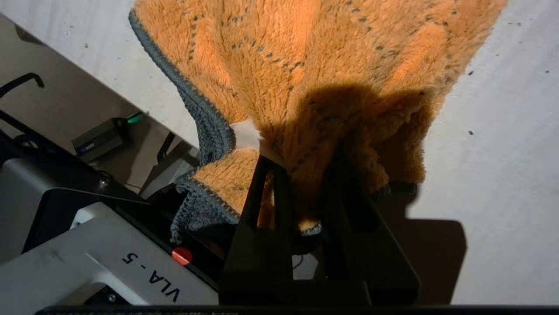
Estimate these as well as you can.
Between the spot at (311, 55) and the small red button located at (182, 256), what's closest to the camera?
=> spot at (311, 55)
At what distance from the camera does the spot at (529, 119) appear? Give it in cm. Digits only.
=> 11.8
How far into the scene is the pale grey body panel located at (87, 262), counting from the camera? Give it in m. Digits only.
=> 0.226
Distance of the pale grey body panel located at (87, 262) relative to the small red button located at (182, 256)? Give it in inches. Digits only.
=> 3.1
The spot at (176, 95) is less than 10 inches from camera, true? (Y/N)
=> Y.
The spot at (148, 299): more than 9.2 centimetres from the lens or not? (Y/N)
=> Y.
